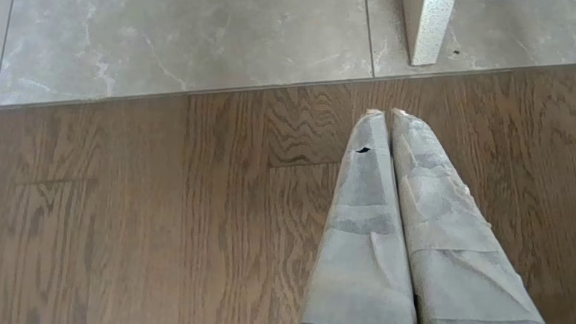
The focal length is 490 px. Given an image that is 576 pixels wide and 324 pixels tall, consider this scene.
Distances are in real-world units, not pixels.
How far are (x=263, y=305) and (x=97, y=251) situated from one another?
0.255m

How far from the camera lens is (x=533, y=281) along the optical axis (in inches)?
25.10

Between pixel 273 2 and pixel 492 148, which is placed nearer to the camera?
pixel 492 148

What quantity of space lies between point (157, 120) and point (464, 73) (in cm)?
49.1

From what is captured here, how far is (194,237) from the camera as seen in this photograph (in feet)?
2.365

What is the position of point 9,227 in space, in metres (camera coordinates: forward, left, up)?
(0.763, 0.405, -0.096)

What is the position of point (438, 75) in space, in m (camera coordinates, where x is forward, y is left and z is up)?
(0.750, -0.240, 0.138)

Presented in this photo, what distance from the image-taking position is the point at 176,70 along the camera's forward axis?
2.659 feet

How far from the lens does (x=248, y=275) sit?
69.4 cm

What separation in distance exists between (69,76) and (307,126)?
0.401 meters

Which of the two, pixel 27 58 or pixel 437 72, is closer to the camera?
pixel 437 72

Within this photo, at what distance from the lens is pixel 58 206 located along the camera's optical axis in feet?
2.502

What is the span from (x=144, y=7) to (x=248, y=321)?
0.548 metres

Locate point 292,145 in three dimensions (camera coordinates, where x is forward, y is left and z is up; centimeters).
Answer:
(74.6, -0.9, 2.5)

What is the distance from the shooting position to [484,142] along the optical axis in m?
0.706

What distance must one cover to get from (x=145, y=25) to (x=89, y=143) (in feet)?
0.724

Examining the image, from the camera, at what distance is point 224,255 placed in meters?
0.708

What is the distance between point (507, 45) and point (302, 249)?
46.1cm

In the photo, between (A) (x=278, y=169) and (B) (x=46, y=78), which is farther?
(B) (x=46, y=78)

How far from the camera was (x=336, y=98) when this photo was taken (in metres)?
0.761

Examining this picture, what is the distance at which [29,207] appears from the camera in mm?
769

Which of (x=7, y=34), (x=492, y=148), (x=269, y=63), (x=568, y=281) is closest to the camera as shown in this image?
(x=568, y=281)

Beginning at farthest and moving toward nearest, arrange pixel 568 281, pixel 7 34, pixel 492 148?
1. pixel 7 34
2. pixel 492 148
3. pixel 568 281
